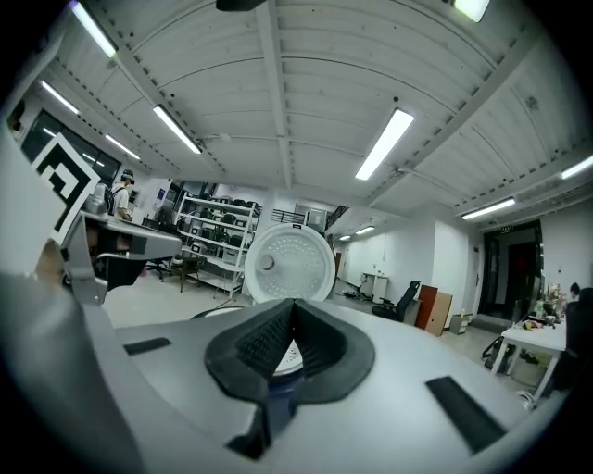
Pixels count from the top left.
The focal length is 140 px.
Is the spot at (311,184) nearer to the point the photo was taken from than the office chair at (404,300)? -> No
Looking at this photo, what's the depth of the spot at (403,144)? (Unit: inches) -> Roughly 58.0 inches
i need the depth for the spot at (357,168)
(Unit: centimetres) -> Roughly 231.3 centimetres
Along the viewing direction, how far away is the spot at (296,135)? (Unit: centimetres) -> Roughly 190.4 centimetres
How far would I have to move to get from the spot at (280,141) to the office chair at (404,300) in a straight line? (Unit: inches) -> Roughly 135.2 inches
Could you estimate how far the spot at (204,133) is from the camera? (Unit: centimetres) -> Roughly 201.7 centimetres
